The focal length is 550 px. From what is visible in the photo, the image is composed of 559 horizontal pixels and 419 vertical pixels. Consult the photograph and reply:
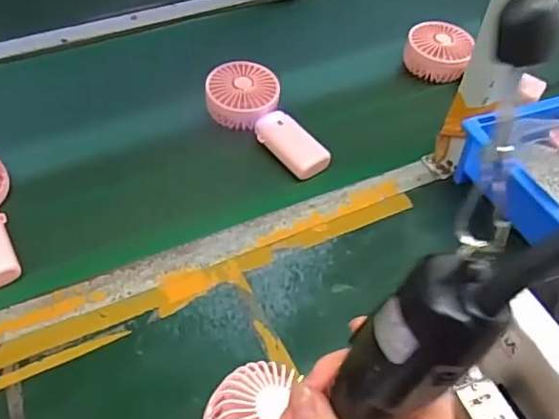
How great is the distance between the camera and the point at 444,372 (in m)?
0.21

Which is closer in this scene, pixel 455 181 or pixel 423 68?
pixel 455 181

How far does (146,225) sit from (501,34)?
40.7 centimetres

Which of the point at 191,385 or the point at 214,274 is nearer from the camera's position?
the point at 191,385

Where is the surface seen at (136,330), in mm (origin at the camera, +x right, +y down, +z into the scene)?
(-127, 108, 481)

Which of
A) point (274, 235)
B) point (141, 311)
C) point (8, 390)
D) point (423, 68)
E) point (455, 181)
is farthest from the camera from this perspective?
point (423, 68)

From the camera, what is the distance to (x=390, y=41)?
2.589 feet

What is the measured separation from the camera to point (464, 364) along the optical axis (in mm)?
201

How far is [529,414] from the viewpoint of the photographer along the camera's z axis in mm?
355

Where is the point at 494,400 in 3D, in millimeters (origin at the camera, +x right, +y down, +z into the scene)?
(133, 119, 349)

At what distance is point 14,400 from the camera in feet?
1.42

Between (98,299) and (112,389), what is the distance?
0.297ft

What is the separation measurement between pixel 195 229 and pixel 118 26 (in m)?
0.37

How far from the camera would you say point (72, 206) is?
60.1cm

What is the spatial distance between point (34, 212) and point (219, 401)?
1.044 feet

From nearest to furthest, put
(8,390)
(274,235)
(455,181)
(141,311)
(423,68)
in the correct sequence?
(8,390) < (141,311) < (274,235) < (455,181) < (423,68)

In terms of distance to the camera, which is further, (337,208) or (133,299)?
(337,208)

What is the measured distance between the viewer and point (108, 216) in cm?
61.2

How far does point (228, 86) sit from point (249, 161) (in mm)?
93

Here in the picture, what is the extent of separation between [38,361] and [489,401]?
1.156 feet

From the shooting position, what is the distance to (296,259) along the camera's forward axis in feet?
1.78

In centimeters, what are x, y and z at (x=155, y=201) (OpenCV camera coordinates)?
(-14.3, -0.9, 63.2)

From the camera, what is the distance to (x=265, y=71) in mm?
673
